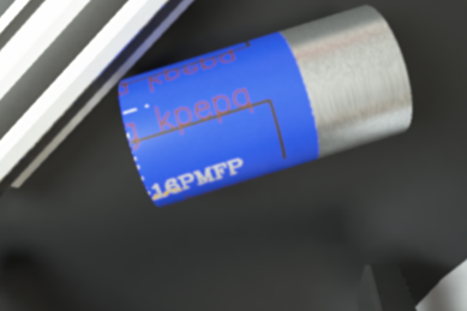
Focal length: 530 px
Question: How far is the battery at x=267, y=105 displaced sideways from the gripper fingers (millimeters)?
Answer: 18mm right

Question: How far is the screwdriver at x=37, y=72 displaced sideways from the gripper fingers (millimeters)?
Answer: 22mm left

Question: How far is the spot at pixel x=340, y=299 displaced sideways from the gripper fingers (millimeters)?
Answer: 39mm right

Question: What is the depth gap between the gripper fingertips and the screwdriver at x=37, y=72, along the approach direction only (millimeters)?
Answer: around 8mm

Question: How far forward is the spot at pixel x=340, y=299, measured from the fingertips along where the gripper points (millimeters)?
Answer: around 8mm

